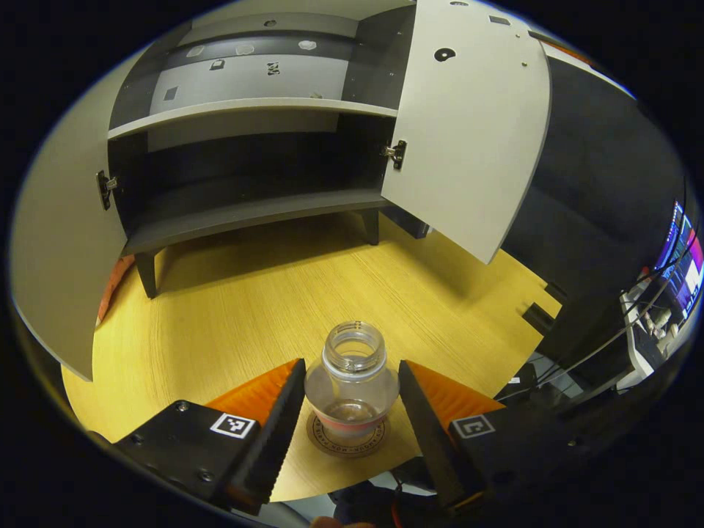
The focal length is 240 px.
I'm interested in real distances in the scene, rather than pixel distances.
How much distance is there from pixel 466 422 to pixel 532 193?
3.307 feet

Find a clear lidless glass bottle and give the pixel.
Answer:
[351, 381]

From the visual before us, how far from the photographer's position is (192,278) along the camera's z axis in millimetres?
342

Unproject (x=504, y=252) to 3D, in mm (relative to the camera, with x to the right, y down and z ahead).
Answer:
(385, -35, 502)

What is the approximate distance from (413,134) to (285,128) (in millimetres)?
353

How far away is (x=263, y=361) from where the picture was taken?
0.242 m

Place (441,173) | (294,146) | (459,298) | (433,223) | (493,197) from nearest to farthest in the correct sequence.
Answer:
(493,197) < (441,173) < (433,223) < (459,298) < (294,146)

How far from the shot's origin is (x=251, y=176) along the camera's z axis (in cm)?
45.8

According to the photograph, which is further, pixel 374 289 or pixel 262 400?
pixel 374 289

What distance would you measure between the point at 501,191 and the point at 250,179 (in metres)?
0.455

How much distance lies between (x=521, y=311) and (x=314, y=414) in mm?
383

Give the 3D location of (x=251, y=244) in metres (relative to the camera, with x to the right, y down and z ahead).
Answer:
(-0.199, -0.044, 0.435)

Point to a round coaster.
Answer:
(347, 445)

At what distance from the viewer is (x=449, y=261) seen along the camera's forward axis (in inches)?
17.40

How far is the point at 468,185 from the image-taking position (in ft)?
0.794

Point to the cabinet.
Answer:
[253, 110]

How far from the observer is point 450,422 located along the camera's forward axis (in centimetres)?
6.6

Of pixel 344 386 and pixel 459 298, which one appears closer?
pixel 344 386

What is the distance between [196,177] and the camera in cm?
43.7

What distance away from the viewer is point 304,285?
14.07 inches
